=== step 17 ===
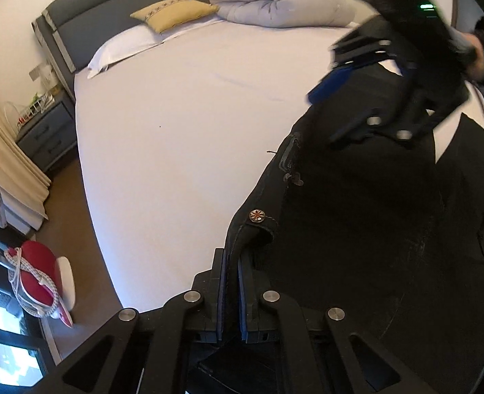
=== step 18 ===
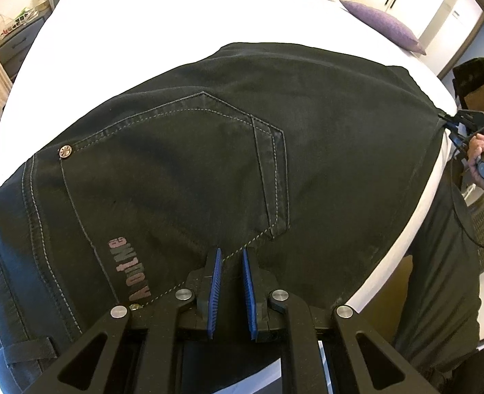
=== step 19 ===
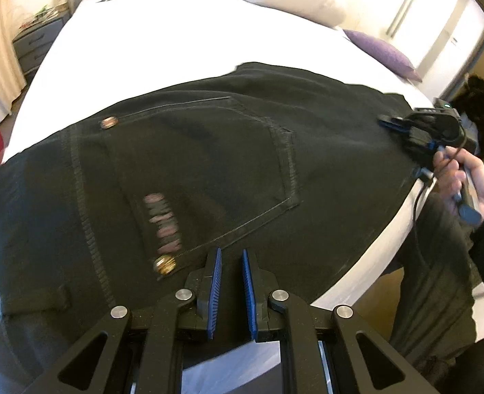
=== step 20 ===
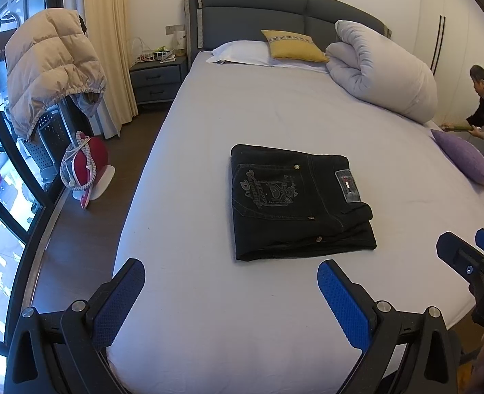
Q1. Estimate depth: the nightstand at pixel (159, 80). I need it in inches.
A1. 57.8

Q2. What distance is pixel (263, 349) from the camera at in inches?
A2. 8.5

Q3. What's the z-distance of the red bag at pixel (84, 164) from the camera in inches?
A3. 36.4

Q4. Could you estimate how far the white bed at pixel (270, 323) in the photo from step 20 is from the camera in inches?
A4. 9.5

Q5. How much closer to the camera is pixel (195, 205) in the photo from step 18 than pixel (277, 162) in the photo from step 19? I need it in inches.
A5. 1.3

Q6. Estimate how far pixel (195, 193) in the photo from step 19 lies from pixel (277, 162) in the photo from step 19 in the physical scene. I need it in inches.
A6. 2.4

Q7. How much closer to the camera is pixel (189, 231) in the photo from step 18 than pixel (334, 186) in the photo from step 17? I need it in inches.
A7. 3.9

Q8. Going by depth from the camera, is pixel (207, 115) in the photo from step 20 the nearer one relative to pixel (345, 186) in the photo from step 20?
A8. No.

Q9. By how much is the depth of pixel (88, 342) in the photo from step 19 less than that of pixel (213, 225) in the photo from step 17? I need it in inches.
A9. 7.4

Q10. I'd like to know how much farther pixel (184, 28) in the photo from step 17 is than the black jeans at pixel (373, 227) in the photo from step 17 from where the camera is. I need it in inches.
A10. 22.7

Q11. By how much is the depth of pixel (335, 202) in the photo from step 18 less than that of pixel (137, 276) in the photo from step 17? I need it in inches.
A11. 2.4

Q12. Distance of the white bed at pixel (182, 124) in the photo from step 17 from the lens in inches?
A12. 13.1

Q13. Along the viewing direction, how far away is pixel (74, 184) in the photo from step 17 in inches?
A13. 43.5

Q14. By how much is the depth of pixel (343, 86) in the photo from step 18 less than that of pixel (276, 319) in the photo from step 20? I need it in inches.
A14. 2.7

